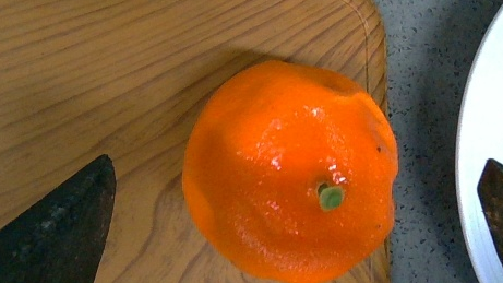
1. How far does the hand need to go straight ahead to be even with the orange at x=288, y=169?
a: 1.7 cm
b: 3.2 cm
a: 1.7 cm
